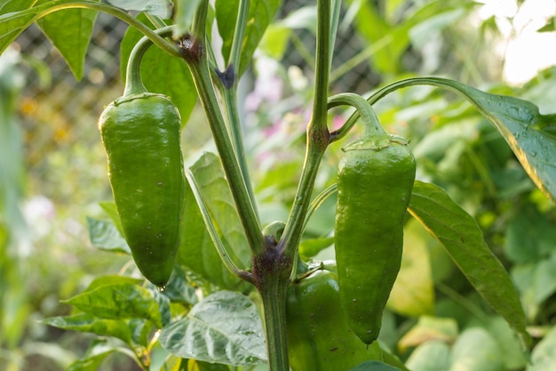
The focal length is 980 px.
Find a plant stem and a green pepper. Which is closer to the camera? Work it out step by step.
Plant stem: at (403, 84), depth ≈ 51.9 cm
Green pepper: at (145, 171), depth ≈ 46.0 cm
Compare the depths: 46.0 < 51.9
Closer: green pepper
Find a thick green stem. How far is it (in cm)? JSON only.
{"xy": [223, 142], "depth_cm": 48.8}
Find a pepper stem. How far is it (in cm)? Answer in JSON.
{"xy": [136, 62], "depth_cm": 48.9}
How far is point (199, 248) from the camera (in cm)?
60.7
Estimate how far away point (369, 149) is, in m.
0.453
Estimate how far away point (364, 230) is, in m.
0.453
